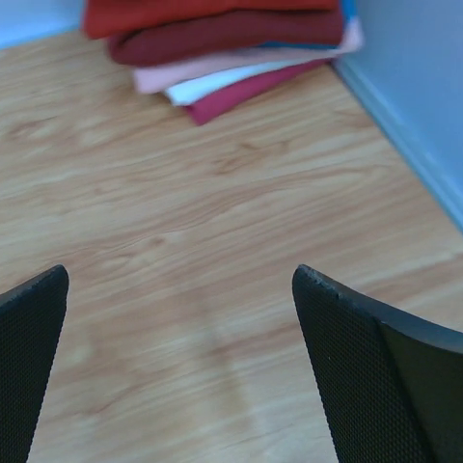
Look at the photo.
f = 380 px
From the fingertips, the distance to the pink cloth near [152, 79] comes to 29.7 centimetres.
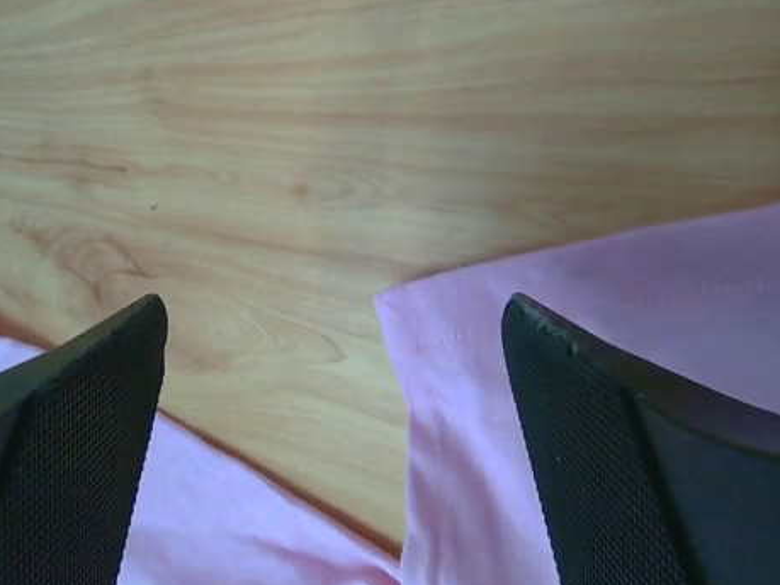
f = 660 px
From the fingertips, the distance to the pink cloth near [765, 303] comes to 8.8 centimetres.
